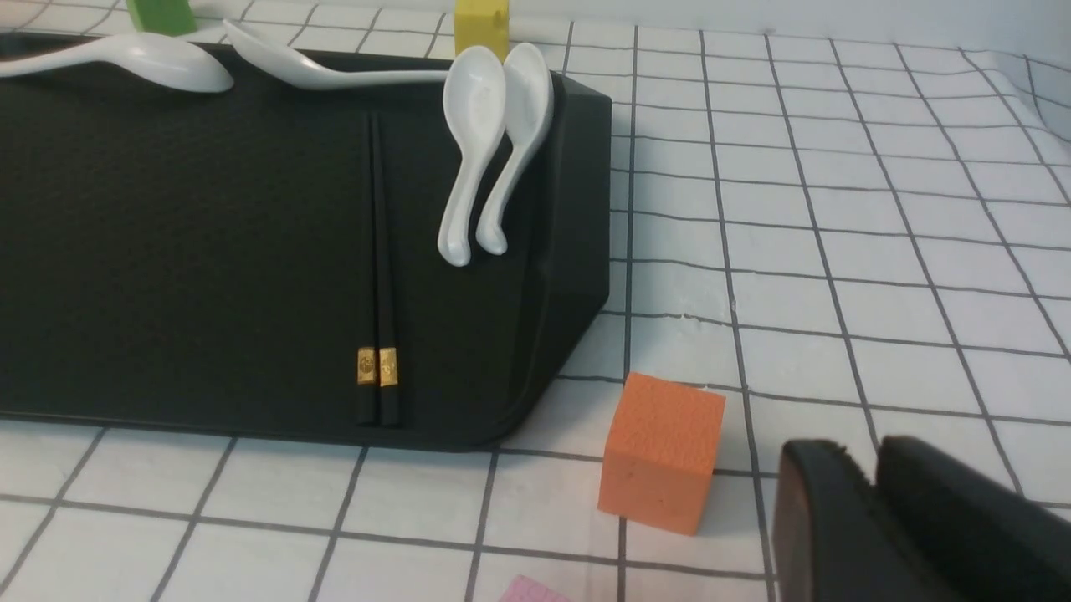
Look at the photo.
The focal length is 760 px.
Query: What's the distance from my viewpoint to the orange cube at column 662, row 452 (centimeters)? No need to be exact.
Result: 24
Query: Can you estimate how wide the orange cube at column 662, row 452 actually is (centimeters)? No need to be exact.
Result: 3
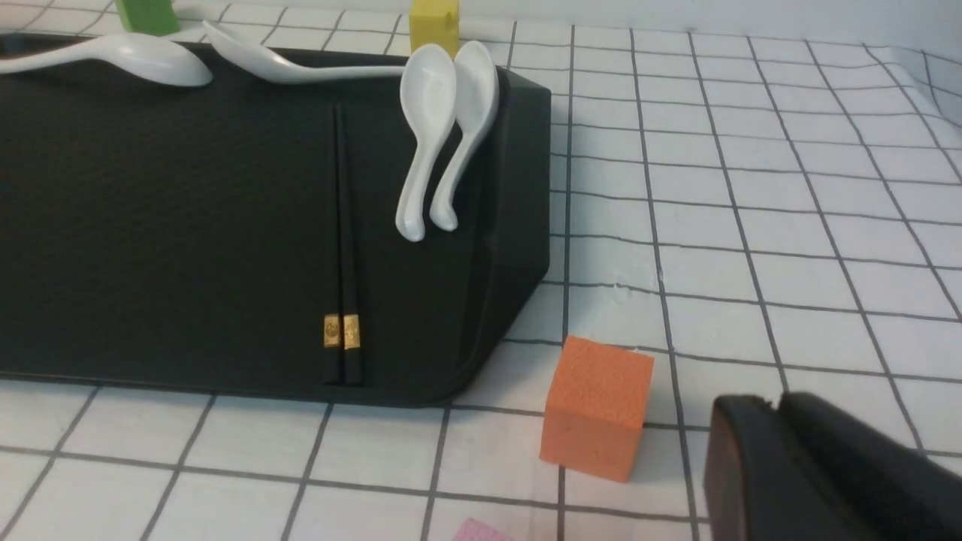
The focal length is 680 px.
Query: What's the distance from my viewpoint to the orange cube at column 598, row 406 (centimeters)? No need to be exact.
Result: 24
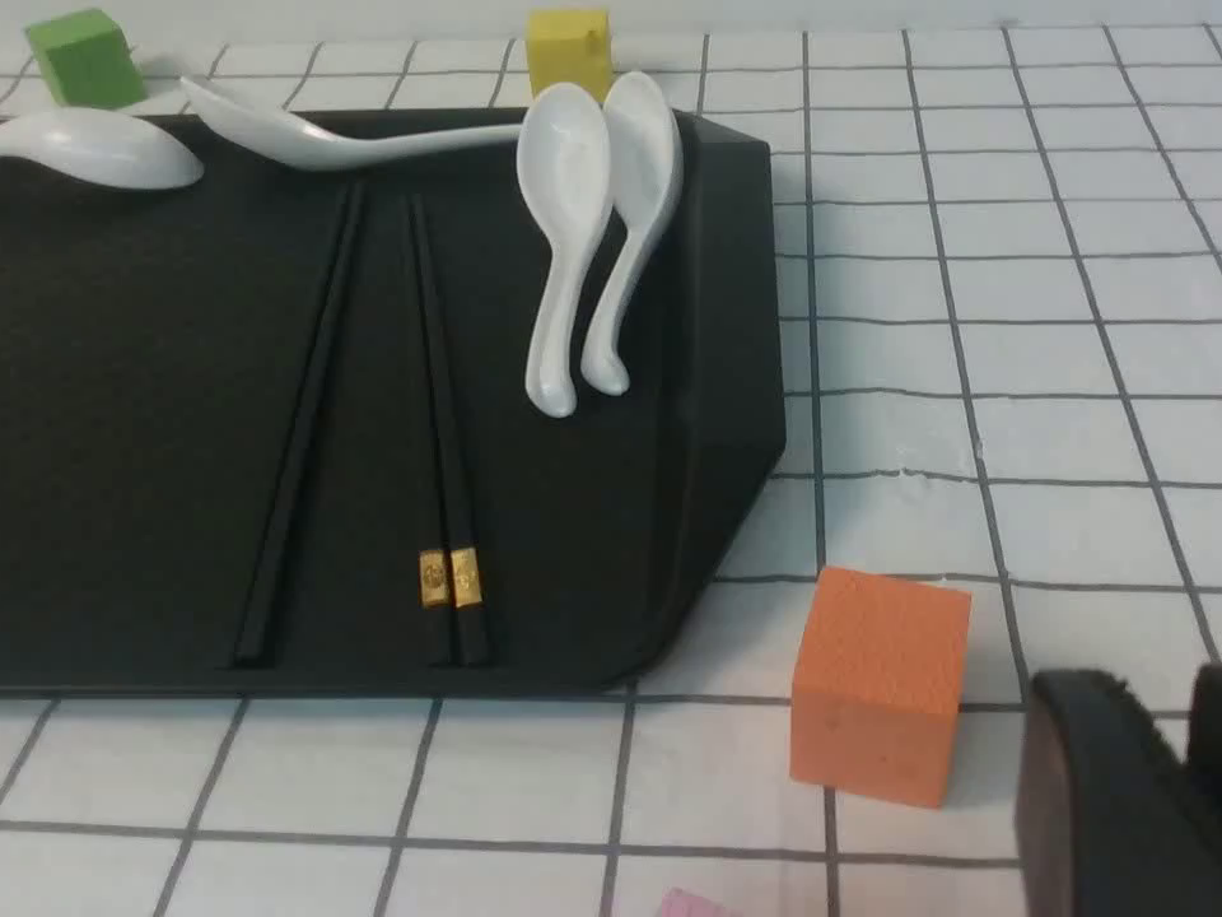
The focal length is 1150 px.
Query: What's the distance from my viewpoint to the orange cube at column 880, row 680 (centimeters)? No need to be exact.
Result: 24
